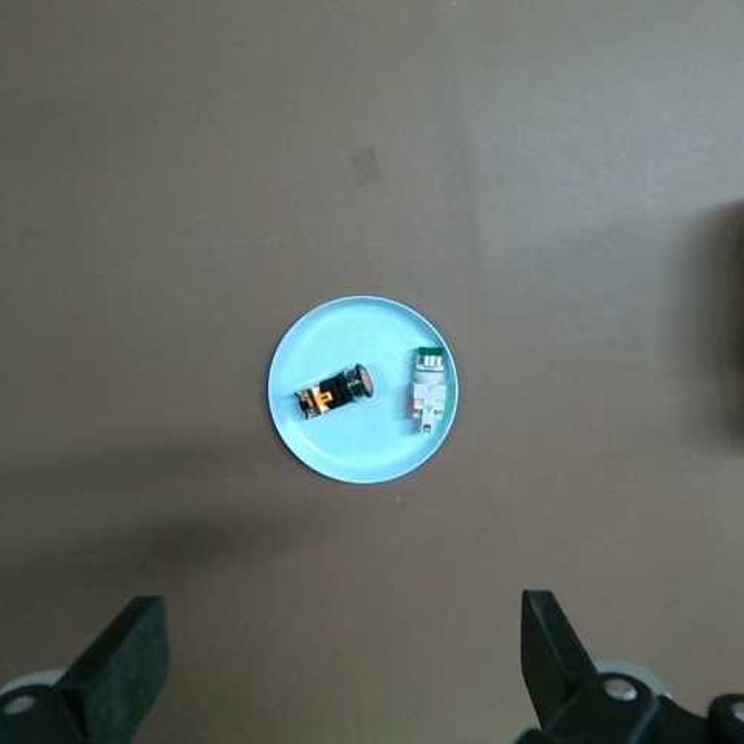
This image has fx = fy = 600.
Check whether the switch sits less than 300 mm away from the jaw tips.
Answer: nope
